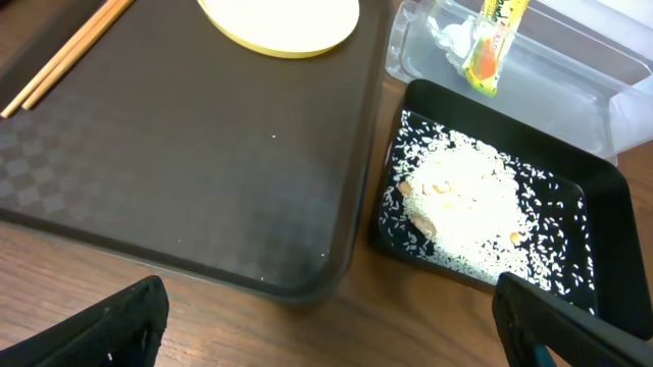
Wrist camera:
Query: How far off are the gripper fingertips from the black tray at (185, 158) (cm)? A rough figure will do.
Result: approx. 22 centimeters
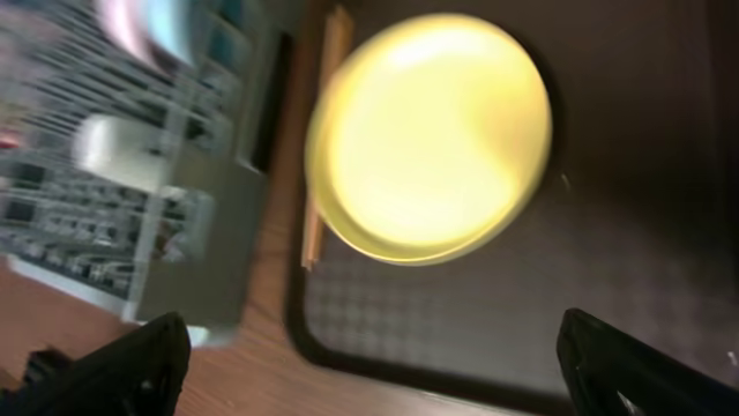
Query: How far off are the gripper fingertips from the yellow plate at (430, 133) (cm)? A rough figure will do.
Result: approx. 22 centimeters
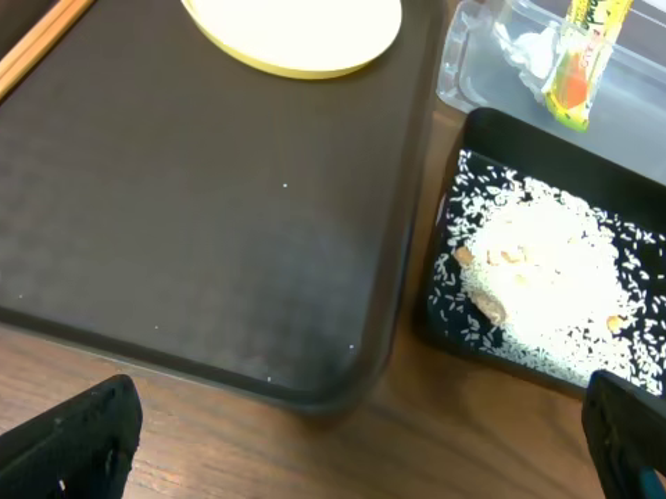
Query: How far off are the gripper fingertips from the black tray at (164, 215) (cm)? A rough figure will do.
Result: approx. 22 centimeters
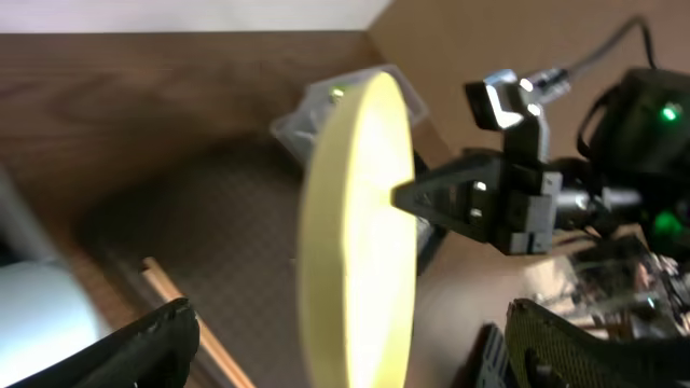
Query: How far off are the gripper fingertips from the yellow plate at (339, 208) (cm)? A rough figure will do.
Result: approx. 5 centimeters
